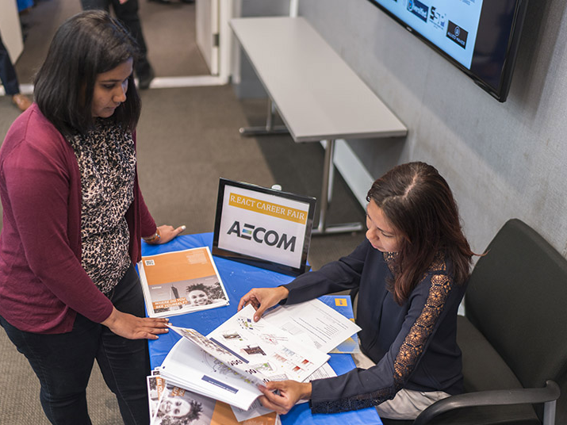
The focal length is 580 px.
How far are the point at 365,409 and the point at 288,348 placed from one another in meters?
0.26

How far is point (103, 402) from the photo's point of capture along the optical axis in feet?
7.56

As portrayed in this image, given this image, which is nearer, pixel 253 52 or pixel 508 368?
pixel 508 368

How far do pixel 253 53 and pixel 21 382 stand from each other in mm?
2361

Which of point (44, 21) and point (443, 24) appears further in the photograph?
point (44, 21)

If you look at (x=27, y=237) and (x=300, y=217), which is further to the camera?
(x=300, y=217)

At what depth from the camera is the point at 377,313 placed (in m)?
1.75

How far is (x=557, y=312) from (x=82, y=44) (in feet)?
4.98

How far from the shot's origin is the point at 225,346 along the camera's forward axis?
1.54 m

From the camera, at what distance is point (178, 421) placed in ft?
4.44

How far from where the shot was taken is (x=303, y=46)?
391cm

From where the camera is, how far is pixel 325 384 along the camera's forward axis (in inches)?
56.9

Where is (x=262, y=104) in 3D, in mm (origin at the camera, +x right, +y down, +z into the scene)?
(-181, -914, 4856)

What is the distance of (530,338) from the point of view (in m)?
1.83

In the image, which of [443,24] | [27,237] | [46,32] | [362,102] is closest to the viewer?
[27,237]

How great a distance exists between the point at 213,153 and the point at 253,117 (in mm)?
673

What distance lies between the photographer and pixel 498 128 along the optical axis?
89.1 inches

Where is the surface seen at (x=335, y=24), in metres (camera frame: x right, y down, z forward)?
(0.35, -1.26, 3.88)

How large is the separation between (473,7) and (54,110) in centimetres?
159

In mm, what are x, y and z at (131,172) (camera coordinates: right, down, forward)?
(-423, -111, 1588)

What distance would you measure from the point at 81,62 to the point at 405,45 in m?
2.05

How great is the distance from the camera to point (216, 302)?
5.73ft

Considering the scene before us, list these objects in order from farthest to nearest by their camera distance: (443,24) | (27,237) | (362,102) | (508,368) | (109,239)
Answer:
(362,102), (443,24), (508,368), (109,239), (27,237)
